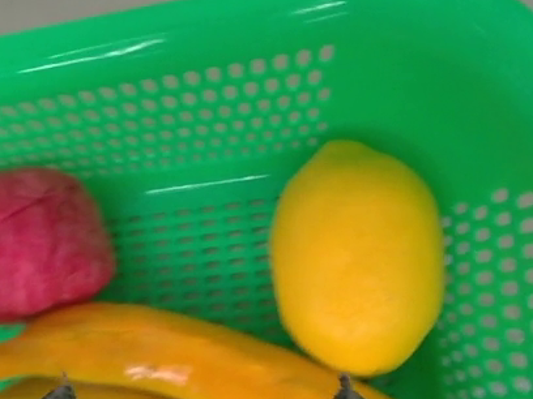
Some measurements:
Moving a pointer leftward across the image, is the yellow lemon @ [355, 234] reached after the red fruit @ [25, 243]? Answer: No.
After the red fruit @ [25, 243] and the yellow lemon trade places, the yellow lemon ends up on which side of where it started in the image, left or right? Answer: Left.
